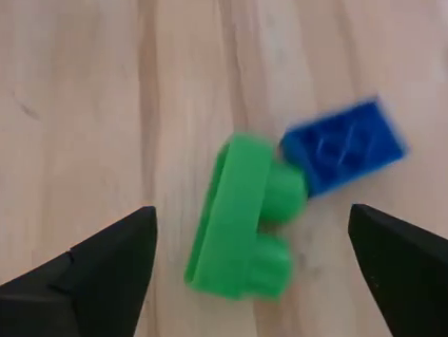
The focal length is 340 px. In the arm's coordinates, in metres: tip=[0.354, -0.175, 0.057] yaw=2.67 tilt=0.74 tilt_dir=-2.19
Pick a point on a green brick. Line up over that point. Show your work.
Green brick: pixel (247, 220)
Where the gripper would land: (233, 234)
Gap right in the image ≈ 0.005 m
Gap up in the image ≈ 0.006 m
Image right, in the arm's axes = (cos(yaw), sin(yaw)) = (cos(2.67), sin(2.67)) = (-0.891, 0.454)
Image up, in the arm's axes = (-sin(yaw), cos(yaw)) = (-0.454, -0.891)
Move = gap right × image right + gap up × image up = 0.005 × (-0.891, 0.454) + 0.006 × (-0.454, -0.891) = (-0.007, -0.003) m
Goal = tip + move = (0.354, -0.175) + (-0.007, -0.003) = (0.347, -0.178) m
Length of the move = √((-0.007)² + (-0.003)²) = 0.008 m
Lined up to begin with (within 0.02 m)? 0.008 < 0.02, so yes
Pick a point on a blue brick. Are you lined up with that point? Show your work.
Blue brick: pixel (343, 145)
Where the gripper would land: (233, 234)
Gap right in the image ≈ 0.055 m
Gap up in the image ≈ 0.045 m
Image right, in the arm's axes = (cos(yaw), sin(yaw)) = (cos(2.67), sin(2.67)) = (-0.891, 0.454)
Image up, in the arm's axes = (-sin(yaw), cos(yaw)) = (-0.454, -0.891)
Move = gap right × image right + gap up × image up = 0.055 × (-0.891, 0.454) + 0.045 × (-0.454, -0.891) = (-0.069, -0.015) m
Goal = tip + move = (0.354, -0.175) + (-0.069, -0.015) = (0.285, -0.190) m
Length of the move = √((-0.069)² + (-0.015)²) = 0.071 m
Lined up (within 0.02 m)? 0.071 ≥ 0.02, so no
